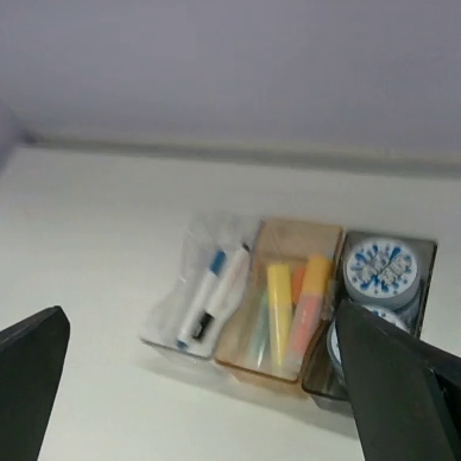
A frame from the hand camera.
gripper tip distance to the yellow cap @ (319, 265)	32.5 centimeters
